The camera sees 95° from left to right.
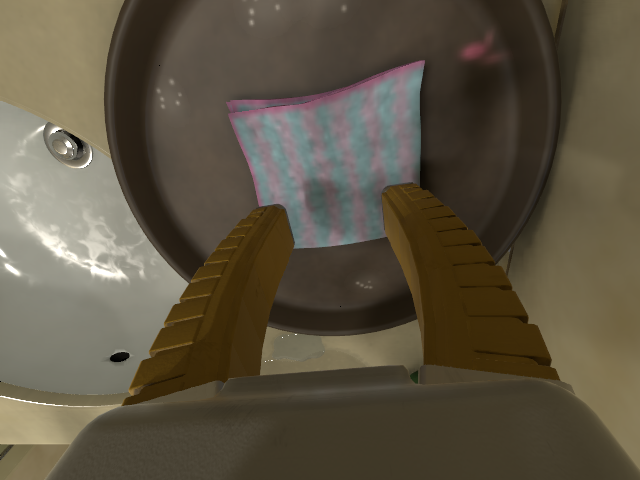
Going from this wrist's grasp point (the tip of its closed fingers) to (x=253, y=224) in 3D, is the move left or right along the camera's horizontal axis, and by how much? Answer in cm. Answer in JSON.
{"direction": "left", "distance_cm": 4.2}

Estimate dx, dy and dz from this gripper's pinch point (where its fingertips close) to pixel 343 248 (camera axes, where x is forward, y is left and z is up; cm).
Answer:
(9.5, -1.2, -1.9)

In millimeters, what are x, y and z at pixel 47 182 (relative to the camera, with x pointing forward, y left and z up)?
(446, 414, 87)

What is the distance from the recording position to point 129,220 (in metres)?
0.466

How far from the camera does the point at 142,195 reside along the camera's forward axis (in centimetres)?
23.4

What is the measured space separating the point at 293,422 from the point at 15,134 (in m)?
0.584

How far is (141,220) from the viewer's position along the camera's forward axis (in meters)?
0.236

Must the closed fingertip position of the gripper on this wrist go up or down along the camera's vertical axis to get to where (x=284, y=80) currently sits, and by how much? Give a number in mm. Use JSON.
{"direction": "up", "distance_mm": 98}

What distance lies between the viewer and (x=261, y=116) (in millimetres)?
203

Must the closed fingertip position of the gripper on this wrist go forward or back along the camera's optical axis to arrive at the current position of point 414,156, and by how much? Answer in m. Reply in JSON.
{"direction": "forward", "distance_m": 0.040}

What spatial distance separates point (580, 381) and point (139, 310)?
0.581 m

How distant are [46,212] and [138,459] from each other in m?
0.593

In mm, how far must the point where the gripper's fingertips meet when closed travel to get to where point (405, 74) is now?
101

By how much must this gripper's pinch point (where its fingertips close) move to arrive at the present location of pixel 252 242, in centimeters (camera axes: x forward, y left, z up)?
(-3.8, 3.9, -1.2)

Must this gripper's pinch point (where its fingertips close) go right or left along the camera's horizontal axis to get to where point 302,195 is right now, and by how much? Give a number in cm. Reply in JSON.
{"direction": "left", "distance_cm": 2.3}

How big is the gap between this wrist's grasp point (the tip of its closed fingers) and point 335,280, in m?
0.123

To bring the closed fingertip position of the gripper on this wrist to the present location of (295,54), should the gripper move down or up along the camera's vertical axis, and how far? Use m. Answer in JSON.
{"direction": "up", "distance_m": 0.111}

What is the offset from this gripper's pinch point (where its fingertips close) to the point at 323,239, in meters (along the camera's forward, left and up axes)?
(0.076, 0.006, -0.011)

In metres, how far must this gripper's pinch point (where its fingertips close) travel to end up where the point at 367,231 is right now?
0.074

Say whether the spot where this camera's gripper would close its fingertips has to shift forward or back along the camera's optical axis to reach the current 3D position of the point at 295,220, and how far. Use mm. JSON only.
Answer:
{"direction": "forward", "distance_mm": 72}
